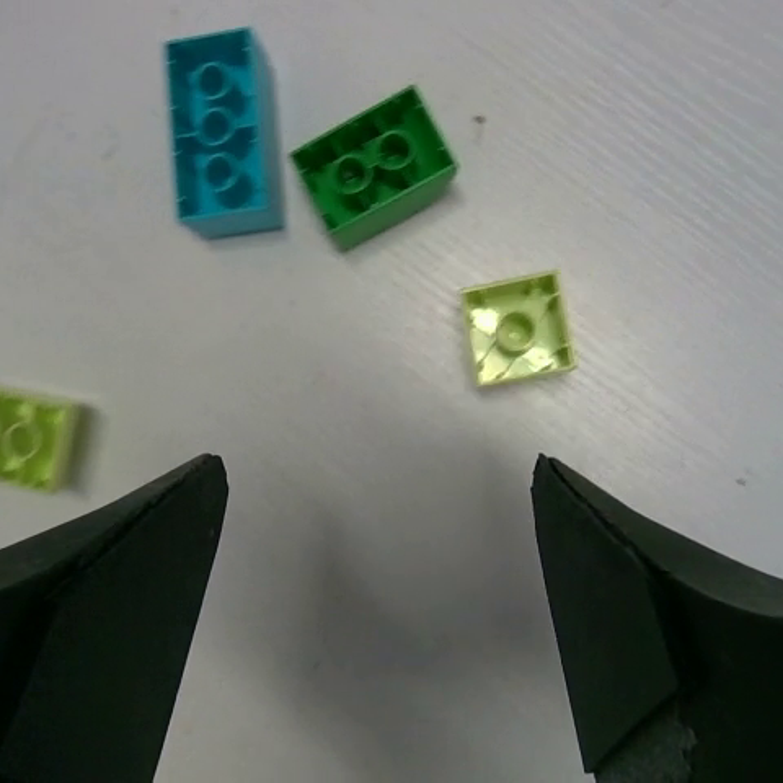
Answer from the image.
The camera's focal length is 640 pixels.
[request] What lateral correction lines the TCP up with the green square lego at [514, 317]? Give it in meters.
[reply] 0.04 m to the right
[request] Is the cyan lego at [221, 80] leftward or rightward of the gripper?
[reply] left
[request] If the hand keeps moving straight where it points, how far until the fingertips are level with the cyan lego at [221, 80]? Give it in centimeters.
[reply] 14 cm
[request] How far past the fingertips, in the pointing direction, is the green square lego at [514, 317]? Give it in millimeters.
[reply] 66 mm
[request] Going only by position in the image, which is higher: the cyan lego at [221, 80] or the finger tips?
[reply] the cyan lego at [221, 80]
